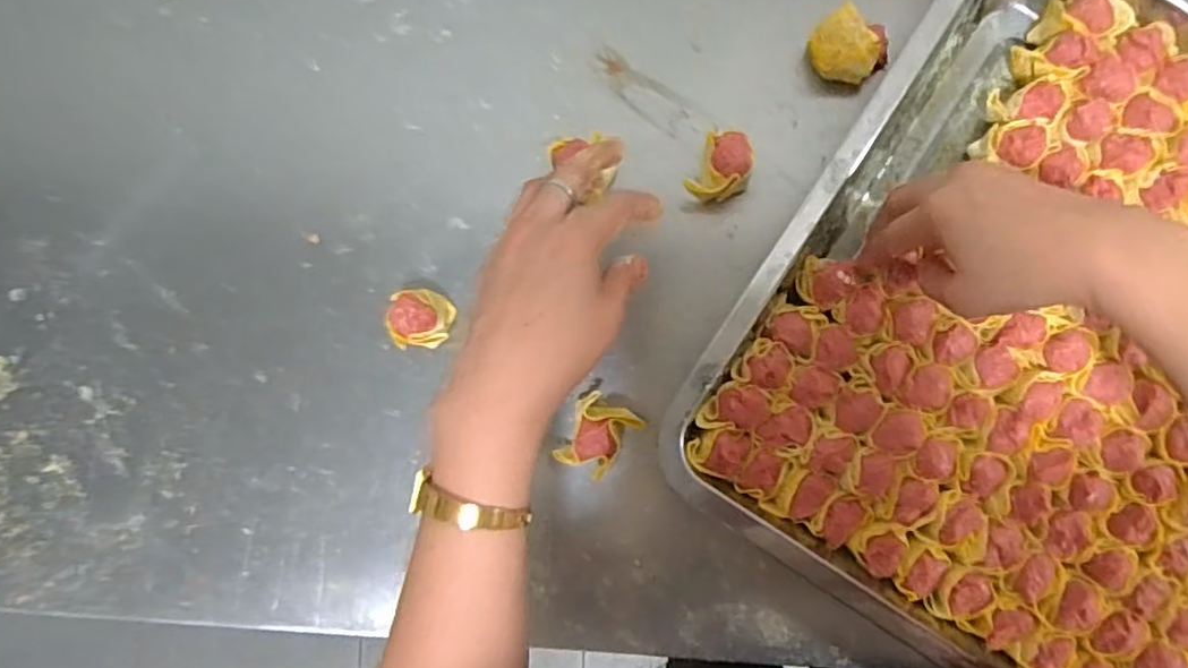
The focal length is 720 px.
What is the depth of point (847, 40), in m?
0.427
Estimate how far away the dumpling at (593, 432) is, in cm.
44.2
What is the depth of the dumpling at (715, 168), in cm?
43.7
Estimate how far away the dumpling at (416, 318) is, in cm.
43.8
